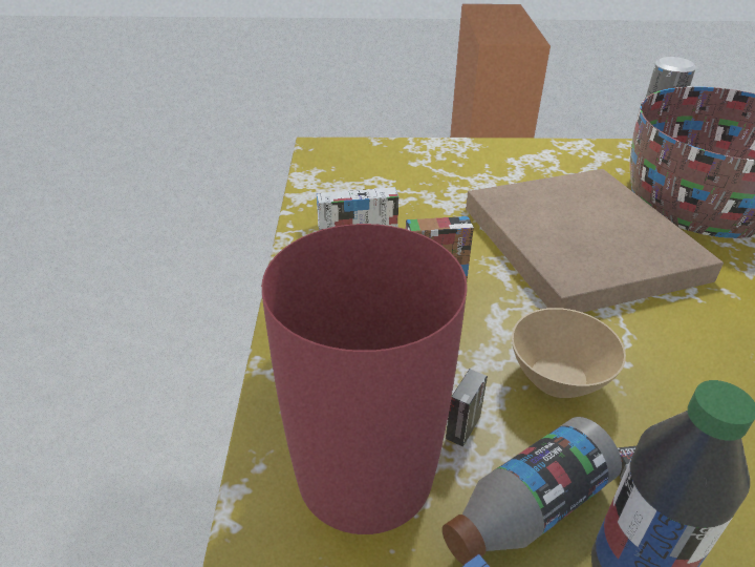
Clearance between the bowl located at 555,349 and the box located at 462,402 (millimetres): 42
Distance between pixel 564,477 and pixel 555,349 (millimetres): 178
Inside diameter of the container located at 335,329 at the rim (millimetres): 120
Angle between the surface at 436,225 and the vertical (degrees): 88
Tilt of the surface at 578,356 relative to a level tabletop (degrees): 52
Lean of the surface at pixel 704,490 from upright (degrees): 26
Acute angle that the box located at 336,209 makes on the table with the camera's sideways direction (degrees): 10
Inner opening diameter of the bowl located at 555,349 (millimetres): 94
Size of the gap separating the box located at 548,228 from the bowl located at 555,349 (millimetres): 38
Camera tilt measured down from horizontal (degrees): 38
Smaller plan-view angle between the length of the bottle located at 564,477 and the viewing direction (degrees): 55
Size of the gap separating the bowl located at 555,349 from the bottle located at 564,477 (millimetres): 31
